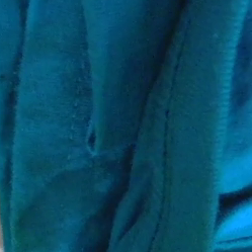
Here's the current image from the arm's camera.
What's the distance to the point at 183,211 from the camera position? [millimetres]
Roughly 87 millimetres.
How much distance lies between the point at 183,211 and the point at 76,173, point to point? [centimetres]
Roughly 2.6 centimetres.
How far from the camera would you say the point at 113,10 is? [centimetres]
Roughly 7.7 centimetres.
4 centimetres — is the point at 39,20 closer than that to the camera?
Nope.
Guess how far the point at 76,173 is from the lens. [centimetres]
Roughly 9.2 centimetres.
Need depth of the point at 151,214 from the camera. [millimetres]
Roughly 91 millimetres.
